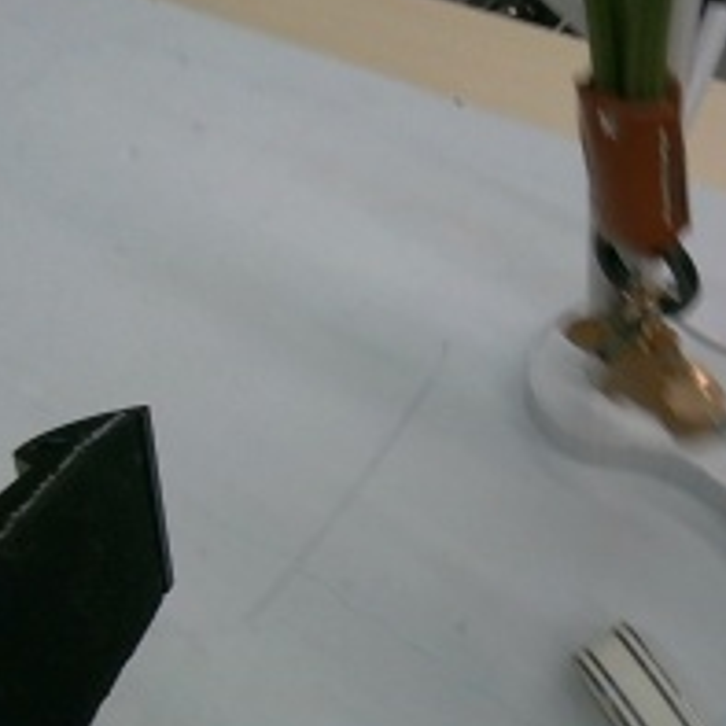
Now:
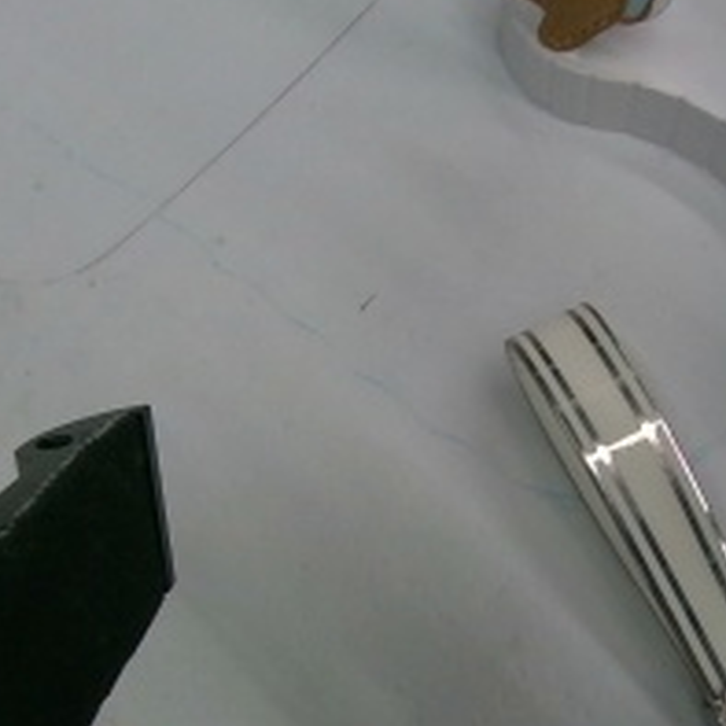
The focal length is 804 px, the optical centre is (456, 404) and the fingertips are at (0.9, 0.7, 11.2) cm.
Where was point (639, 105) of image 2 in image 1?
[638, 446]
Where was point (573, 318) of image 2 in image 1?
[617, 637]
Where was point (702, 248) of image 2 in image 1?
[698, 556]
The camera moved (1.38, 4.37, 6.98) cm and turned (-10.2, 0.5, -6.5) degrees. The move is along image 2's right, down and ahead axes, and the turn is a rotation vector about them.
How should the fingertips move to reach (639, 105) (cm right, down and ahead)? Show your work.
Same point in image 1: (638, 446)
Lens distortion: small
With the camera's turn undone = (638, 446) rotated by (10.2, -0.5, 6.5) degrees = (634, 323)
Shift in y = 323 - 105 = 218 px
Pixels from centre = 323 - 404 = -81 px
Depth = (focal length * move down - pixels from centre * move ahead) / shift = (804 * 4.37 - (-81) * 6.98) / 218 = (3513.48 - (-565.38)) / 218 = 4078.86 / 218 = 18.7 cm
Right of the camera = (x - centre x) * depth / focal length = (639 - 456) * 18.7 / 804 = 4.3 cm
Down from the camera = (y - centre y) * depth / focal length = (105 - 404) * 18.7 / 804 = -7.0 cm
Offset = (right, down, depth) - fingertips = (4.3, -7.0, 18.7) - (0.9, 0.7, 11.2) = (3.4, -7.7, 7.5) cm
Between the fingers? no
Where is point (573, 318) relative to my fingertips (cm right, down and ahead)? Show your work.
Same point in image 1: (617, 637)
Lens distortion: small
With the camera's turn undone = (617, 637) rotated by (10.2, -0.5, 6.5) degrees = (586, 503)
Shift in y = 503 - 318 = 185 px
Pixels from centre = 503 - 404 = 99 px
Depth = (focal length * move down - pixels from centre * move ahead) / shift = (804 * 4.37 - 99 * 6.98) / 185 = (3513.48 - 691.02) / 185 = 2822.46 / 185 = 15.3 cm
Right of the camera = (x - centre x) * depth / focal length = (573 - 456) * 15.3 / 804 = 2.2 cm
Down from the camera = (y - centre y) * depth / focal length = (318 - 404) * 15.3 / 804 = -1.6 cm
Offset = (right, down, depth) - fingertips = (2.2, -1.6, 15.3) - (0.9, 0.7, 11.2) = (1.3, -2.3, 4.1) cm
Between the fingers? no
